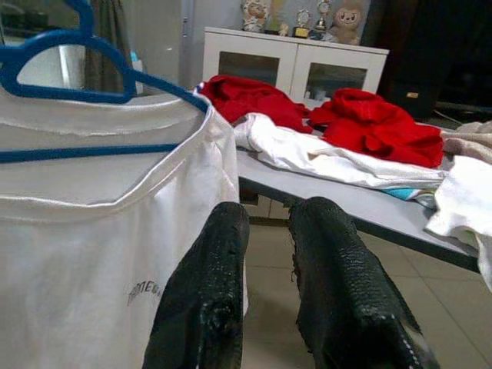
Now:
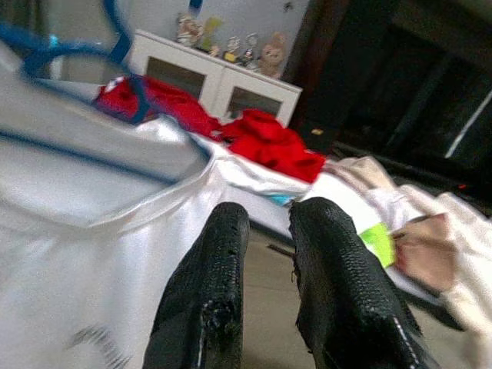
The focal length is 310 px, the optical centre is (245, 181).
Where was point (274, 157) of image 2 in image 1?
[384, 142]
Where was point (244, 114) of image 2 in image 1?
[334, 96]
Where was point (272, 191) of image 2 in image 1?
[392, 184]
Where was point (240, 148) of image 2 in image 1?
[338, 136]
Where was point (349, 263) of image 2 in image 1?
on the gripper
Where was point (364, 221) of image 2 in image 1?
out of view
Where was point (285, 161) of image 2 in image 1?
[397, 144]
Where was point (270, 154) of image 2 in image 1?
[377, 139]
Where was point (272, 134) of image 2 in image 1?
[372, 114]
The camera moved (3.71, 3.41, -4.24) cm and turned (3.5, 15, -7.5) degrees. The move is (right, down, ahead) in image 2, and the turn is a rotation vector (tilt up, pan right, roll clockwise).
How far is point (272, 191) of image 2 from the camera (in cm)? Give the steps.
Same point in image 1: (392, 184)
Lens distortion: small
Corrected for the turn = (392, 184) rotated by (-3.5, -15, 7.5) degrees = (300, 215)
Disparity in x = 300 − 272 = 28 px
Pixels from centre = 300 − 245 = 55 px
Depth = (focal length × move right − pixels from centre × move ahead) / disparity = (310 × 3.71 − 55 × (-4.24)) / 28 = (1150.1 − (-233.2)) / 28 = 1383.3 / 28 = 49.4 cm
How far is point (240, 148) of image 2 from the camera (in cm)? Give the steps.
Same point in image 1: (338, 136)
Lens distortion: small
Corrected for the turn = (338, 136) rotated by (-3.5, -15, 7.5) degrees = (258, 163)
Disparity in x = 258 − 240 = 18 px
Pixels from centre = 258 − 245 = 13 px
Depth = (focal length × move right − pixels from centre × move ahead) / disparity = (310 × 3.71 − 13 × (-4.24)) / 18 = (1150.1 − (-55.12)) / 18 = 1205.22 / 18 = 67.0 cm
